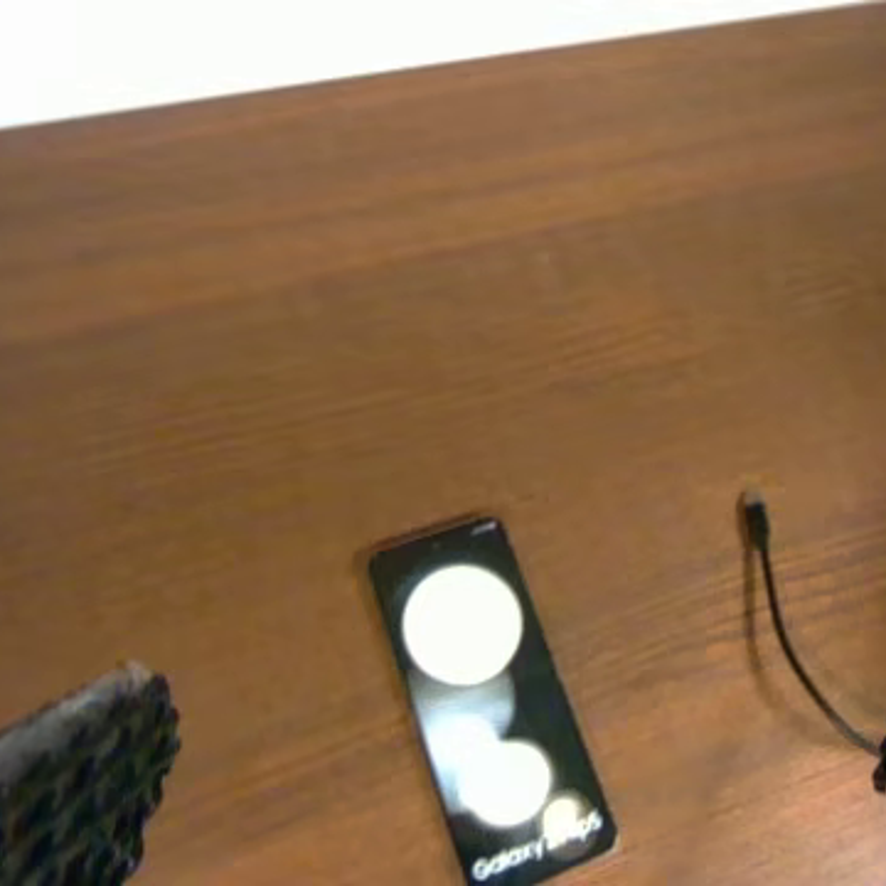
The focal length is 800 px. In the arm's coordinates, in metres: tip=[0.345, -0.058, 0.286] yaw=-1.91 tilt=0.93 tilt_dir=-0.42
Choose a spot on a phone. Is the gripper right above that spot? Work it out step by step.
Phone: at (525, 803)
Spot straight below the gripper: (480, 812)
Offset right in the image ≈ 0.021 m
Offset up in the image ≈ 0.004 m
Image right, in the arm's axes = (cos(yaw), sin(yaw)) = (cos(-1.91), sin(-1.91)) = (-0.333, -0.943)
Image up, in the arm's axes = (-sin(yaw), cos(yaw)) = (0.943, -0.333)
Move = offset right · image right + offset up · image up = 0.021 · (-0.333, -0.943) + 0.004 · (0.943, -0.333) = (-0.003, -0.021) m
New position = tip + move = (0.345, -0.058) + (-0.003, -0.021) = (0.342, -0.079) m
Length of the move = √((-0.003)² + (-0.021)²) = 0.021 m
Lined up (within 0.02 m)? 0.021 ≥ 0.02, so no
